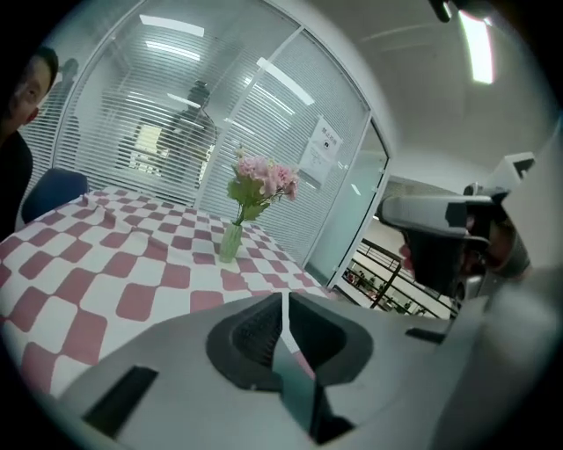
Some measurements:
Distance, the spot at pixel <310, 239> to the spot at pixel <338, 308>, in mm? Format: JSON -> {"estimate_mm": 1238}
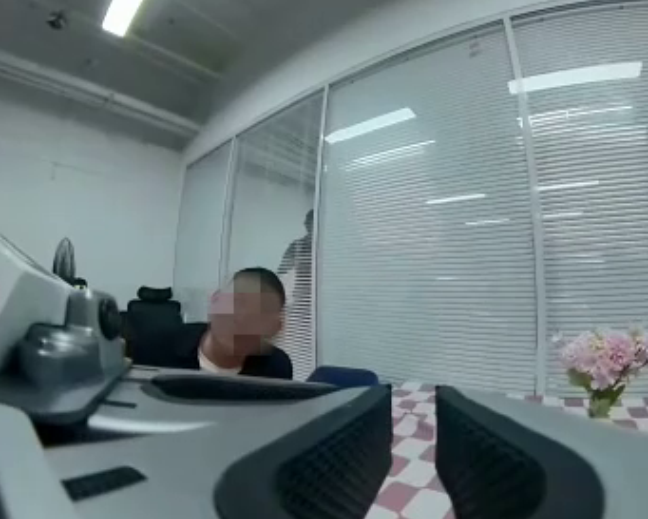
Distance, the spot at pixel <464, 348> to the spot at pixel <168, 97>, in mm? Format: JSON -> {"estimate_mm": 4026}
